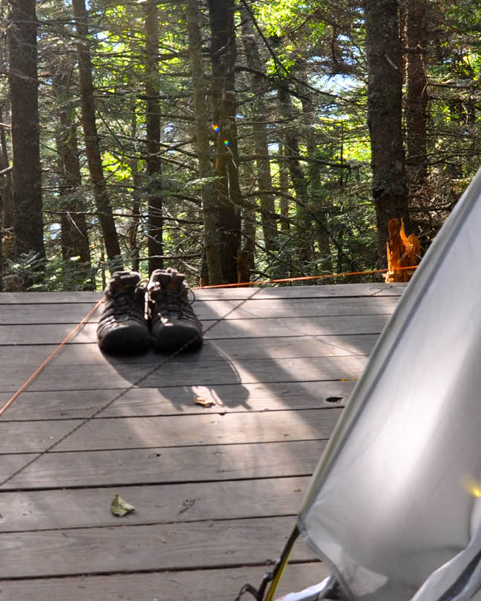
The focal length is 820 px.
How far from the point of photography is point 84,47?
32.8 feet

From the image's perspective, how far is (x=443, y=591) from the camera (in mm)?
1483

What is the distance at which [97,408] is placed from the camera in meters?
3.41

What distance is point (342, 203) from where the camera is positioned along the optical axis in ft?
31.9

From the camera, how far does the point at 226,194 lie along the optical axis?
9.85m

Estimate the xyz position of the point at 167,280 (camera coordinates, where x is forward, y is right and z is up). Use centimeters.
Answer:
(405, -36, 10)

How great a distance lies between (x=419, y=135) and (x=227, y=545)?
7563mm

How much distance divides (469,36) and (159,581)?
7.45m

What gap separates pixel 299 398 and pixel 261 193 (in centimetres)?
677

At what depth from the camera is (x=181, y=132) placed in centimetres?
1306

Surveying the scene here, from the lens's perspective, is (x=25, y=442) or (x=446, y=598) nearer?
(x=446, y=598)

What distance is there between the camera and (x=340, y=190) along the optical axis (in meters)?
9.78

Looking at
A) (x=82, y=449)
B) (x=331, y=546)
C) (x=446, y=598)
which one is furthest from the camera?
(x=82, y=449)

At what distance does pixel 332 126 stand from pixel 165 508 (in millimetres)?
8299

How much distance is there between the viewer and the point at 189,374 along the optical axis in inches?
148

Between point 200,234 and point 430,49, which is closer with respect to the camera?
point 430,49

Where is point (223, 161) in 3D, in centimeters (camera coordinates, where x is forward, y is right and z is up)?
(987, -21, 169)

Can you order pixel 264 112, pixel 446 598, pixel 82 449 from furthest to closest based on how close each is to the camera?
pixel 264 112 > pixel 82 449 > pixel 446 598

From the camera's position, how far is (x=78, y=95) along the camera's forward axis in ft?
36.4

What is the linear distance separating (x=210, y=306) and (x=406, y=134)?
557 cm

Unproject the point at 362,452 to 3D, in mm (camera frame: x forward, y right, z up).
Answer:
(1976, 294, -363)

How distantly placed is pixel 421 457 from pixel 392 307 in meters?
2.80

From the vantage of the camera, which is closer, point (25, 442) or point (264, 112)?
point (25, 442)
